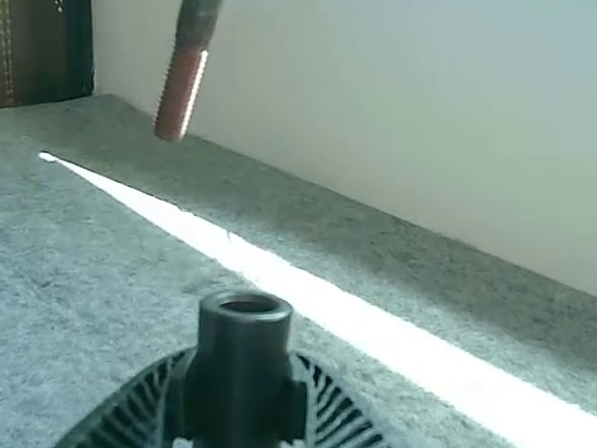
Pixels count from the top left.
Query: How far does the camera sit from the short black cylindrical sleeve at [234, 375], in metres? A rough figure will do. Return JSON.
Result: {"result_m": 0.11}
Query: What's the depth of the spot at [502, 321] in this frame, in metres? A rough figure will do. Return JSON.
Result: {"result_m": 0.40}
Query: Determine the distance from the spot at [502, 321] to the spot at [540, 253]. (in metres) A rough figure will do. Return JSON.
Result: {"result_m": 0.09}
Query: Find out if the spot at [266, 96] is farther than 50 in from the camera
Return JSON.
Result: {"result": false}
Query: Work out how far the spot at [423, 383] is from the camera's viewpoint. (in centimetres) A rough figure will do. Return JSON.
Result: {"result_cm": 33}
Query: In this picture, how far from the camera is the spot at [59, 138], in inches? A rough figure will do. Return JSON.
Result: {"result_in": 24}
